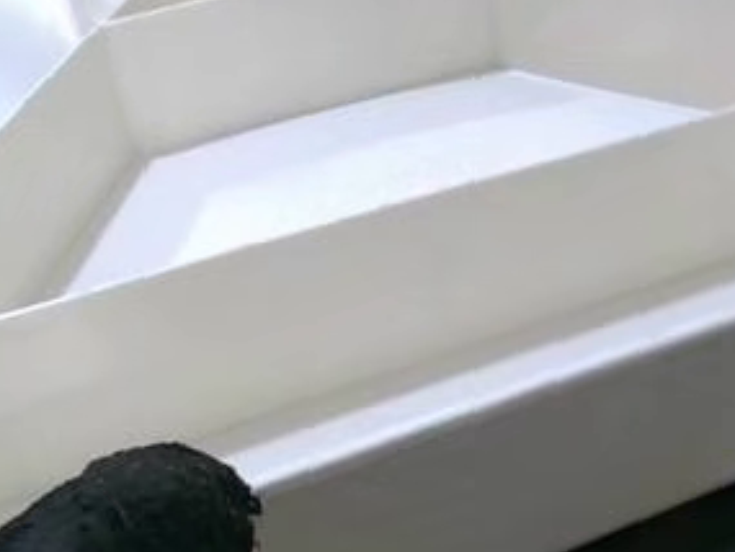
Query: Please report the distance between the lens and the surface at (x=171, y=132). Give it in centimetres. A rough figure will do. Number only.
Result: 25
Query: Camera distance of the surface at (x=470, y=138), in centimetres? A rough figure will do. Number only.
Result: 24
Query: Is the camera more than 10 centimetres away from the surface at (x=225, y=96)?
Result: Yep
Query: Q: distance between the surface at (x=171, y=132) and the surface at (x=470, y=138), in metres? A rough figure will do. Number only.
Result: 0.07
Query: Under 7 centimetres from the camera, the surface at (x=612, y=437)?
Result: Nope
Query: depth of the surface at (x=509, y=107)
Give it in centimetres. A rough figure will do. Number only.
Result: 25
